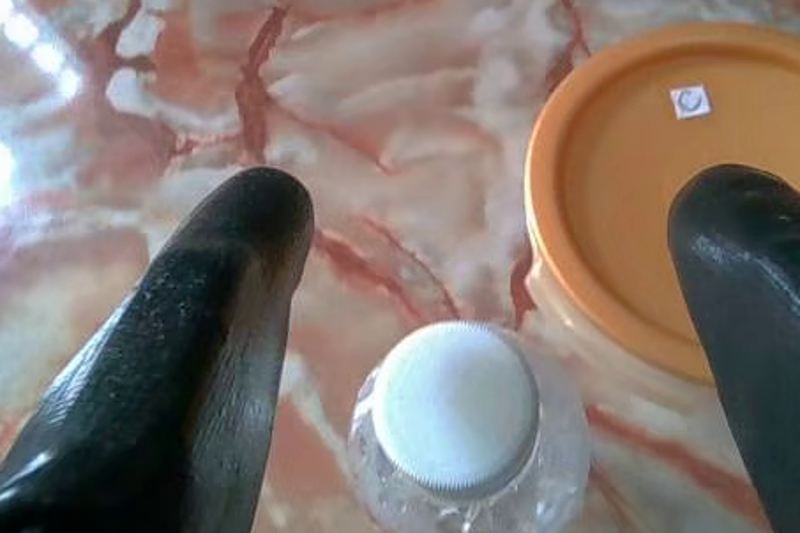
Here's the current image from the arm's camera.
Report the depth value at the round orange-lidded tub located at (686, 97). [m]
0.247 metres
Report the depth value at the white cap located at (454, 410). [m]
0.123 metres
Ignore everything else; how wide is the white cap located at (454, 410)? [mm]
29 millimetres
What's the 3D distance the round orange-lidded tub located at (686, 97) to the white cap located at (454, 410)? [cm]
16.3 centimetres
